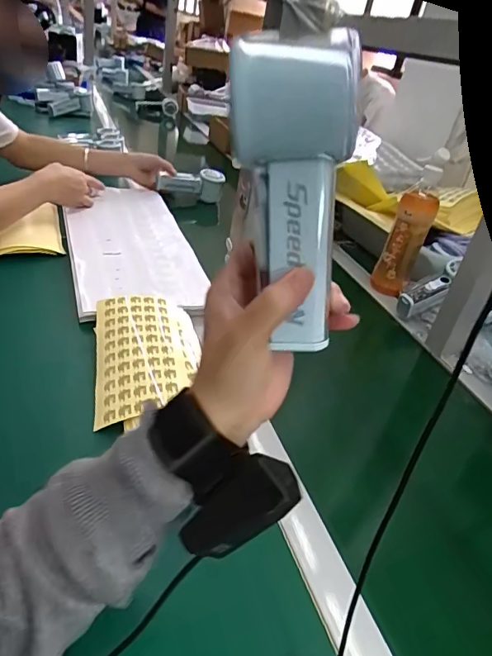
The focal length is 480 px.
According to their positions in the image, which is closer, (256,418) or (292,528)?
(256,418)

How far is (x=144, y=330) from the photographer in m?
0.596

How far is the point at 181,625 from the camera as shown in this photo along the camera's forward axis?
1.429 ft

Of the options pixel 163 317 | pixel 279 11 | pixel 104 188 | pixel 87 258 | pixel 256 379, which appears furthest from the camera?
pixel 104 188

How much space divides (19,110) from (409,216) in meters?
1.296

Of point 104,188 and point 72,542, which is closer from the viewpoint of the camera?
point 72,542

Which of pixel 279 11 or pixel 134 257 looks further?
pixel 134 257

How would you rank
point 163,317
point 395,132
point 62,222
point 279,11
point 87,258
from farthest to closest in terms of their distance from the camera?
1. point 395,132
2. point 62,222
3. point 87,258
4. point 163,317
5. point 279,11

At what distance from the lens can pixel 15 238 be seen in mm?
787

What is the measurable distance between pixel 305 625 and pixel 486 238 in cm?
50.6

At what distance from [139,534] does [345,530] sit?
0.761m

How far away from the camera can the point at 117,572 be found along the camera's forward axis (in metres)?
0.278

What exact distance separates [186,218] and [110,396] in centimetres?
67.8

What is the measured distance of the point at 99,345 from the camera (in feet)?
1.908

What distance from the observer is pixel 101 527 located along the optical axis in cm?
27.2

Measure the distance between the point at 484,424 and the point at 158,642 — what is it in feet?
1.589

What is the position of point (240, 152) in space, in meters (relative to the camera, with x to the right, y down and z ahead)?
(-0.003, -0.086, 0.233)

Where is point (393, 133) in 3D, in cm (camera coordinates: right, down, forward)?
(44.2, -58.3, 143.2)

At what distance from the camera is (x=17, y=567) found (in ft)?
0.880

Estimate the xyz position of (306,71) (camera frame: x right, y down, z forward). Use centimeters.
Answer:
(2.7, -11.3, 21.1)

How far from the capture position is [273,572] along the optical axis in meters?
0.459

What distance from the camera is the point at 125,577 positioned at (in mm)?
280

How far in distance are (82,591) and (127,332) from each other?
35.4cm
